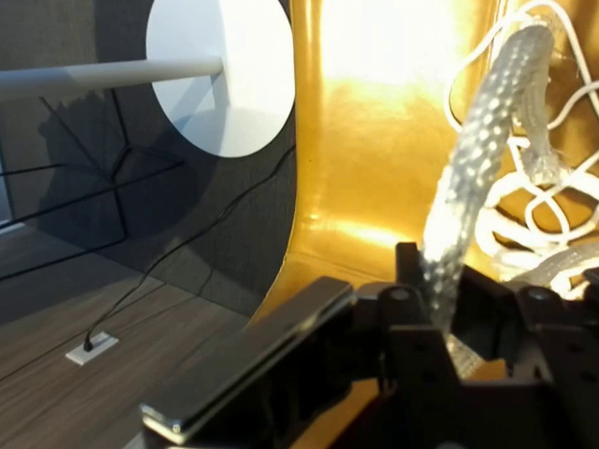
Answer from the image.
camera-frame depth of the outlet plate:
1.74 m
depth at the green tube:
not in view
